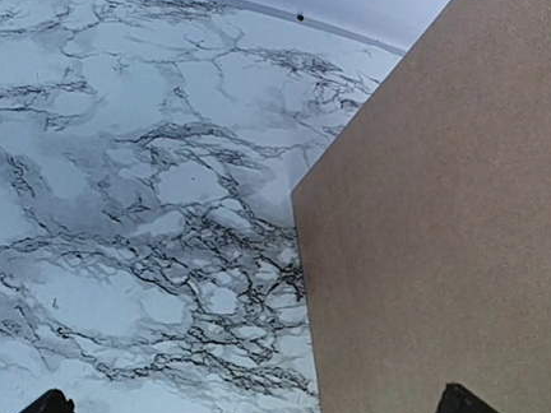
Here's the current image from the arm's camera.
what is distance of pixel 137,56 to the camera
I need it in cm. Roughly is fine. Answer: About 38 cm.
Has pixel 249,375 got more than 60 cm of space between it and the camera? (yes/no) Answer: No.
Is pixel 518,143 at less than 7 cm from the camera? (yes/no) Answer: No.
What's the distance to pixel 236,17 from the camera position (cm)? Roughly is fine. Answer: About 46 cm.
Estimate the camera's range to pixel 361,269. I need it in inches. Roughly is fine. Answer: About 11 in.
